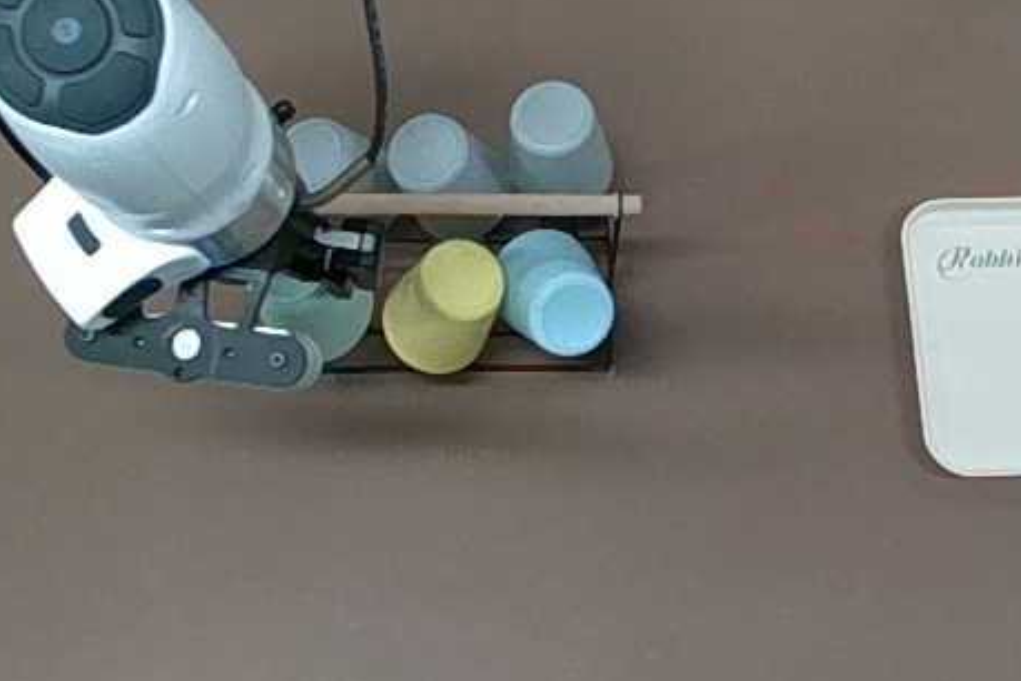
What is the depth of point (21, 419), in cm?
109.3
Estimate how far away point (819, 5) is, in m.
1.209
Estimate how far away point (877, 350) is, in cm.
111.1
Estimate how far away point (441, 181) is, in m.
0.973
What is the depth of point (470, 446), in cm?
108.6
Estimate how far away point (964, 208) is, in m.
1.142
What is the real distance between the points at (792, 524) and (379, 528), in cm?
30.5
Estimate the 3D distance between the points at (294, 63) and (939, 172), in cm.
53.0
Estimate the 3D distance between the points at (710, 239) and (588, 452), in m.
0.200
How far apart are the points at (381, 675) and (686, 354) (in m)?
0.330
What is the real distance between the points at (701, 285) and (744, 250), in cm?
4.7
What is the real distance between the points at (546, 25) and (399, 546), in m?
0.448
